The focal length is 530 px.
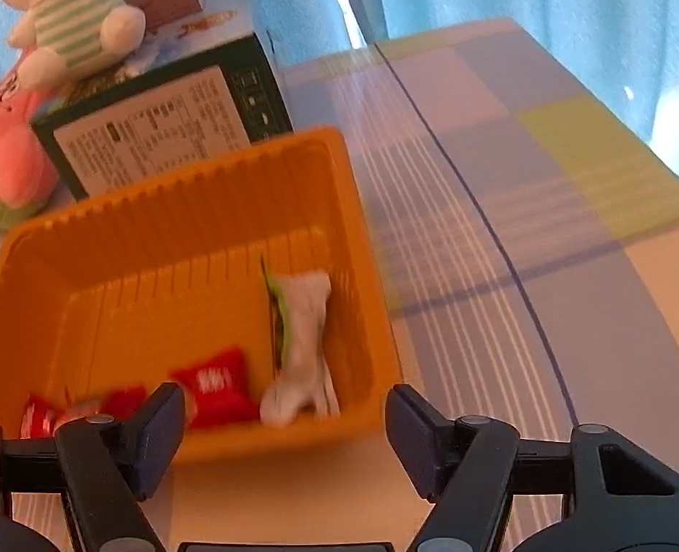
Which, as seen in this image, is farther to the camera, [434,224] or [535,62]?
[535,62]

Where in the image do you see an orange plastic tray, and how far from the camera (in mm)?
[12,301], 342 mm

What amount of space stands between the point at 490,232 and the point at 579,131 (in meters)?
0.138

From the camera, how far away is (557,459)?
8.5 centimetres

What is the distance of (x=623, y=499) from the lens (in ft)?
0.215

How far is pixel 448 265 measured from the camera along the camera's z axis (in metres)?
0.343

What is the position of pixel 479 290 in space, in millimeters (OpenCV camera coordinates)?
(86, 9, 324)

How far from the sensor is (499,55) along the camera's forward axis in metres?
0.514

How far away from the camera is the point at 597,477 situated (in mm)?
72

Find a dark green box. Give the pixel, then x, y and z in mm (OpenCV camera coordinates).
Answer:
(164,127), at (-138, -118, 407)

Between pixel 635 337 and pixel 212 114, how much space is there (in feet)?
1.112

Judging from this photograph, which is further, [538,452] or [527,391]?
[527,391]

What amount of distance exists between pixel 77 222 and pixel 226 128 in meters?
0.139

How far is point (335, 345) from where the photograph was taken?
1.043ft

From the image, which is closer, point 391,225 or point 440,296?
point 440,296

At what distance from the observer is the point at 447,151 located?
422 millimetres

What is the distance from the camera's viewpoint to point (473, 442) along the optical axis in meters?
0.088

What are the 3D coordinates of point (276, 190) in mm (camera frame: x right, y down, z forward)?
(-42, -58, 364)

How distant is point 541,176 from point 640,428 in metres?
0.203
